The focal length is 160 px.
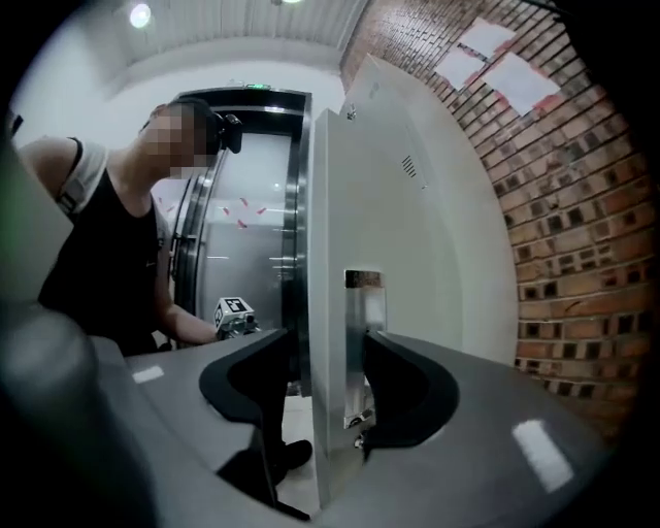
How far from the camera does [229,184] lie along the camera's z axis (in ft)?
4.059

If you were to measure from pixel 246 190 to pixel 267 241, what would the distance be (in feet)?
1.823

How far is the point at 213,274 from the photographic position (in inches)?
42.28

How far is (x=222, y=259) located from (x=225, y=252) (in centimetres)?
6.4

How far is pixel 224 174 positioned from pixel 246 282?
1.081 meters

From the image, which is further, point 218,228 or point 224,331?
point 218,228

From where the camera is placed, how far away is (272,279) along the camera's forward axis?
1.182 meters

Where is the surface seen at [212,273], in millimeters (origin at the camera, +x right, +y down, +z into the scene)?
(-929, 108, 1073)

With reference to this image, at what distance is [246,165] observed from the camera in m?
1.319

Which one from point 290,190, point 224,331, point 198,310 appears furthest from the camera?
point 290,190

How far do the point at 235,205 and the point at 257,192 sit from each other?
232 mm

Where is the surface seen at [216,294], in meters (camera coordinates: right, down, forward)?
(-0.892, 0.268, 1.054)

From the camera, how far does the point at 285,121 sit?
1509 mm

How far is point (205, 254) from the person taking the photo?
1.079m

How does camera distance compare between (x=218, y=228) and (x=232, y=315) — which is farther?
(x=218, y=228)

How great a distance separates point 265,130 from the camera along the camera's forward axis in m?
1.442

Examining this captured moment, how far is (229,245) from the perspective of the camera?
1.147m

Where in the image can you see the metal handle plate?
[362,312]
